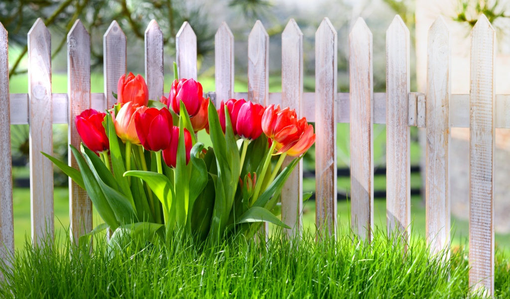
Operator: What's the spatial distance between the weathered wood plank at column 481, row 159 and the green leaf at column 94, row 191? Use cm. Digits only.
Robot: 62
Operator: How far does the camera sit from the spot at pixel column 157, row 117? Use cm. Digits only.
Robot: 95
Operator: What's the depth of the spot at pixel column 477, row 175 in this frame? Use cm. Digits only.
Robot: 118
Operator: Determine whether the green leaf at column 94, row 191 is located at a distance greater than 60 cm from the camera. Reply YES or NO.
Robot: YES.
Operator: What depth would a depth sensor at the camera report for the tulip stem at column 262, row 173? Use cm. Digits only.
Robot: 106
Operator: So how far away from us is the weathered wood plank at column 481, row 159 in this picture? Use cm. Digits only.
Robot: 118
